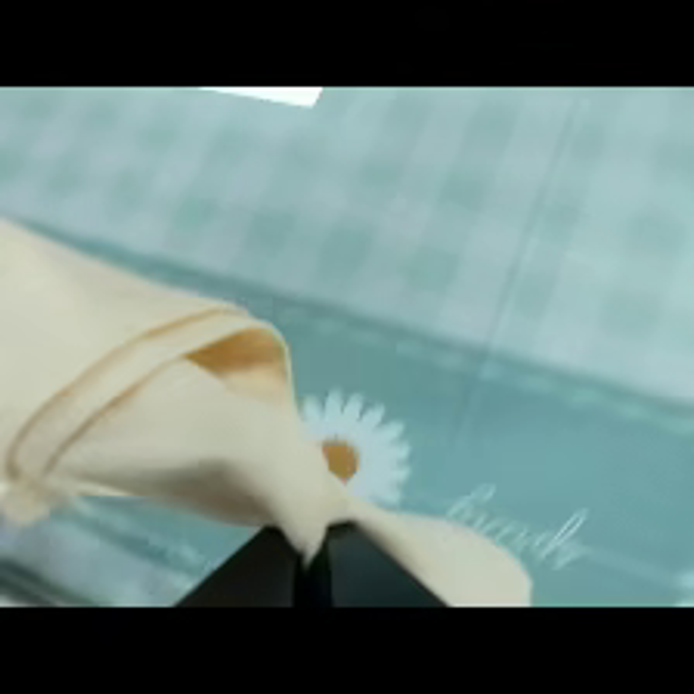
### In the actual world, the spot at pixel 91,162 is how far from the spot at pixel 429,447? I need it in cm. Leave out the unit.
44.6

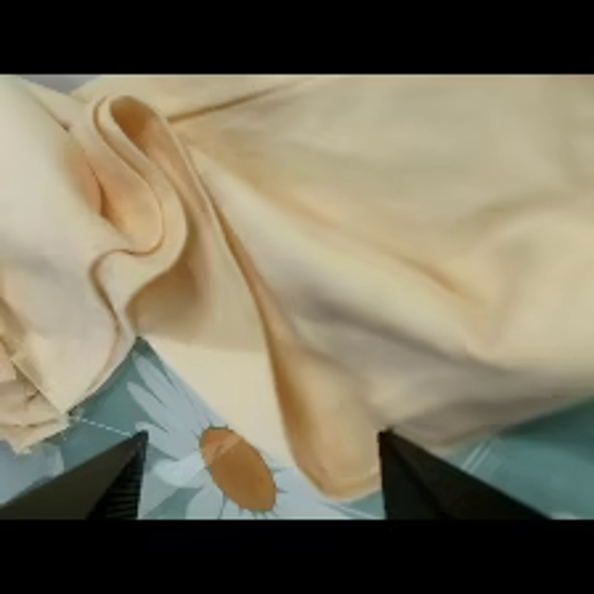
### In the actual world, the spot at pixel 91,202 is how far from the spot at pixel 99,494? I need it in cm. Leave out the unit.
11.3

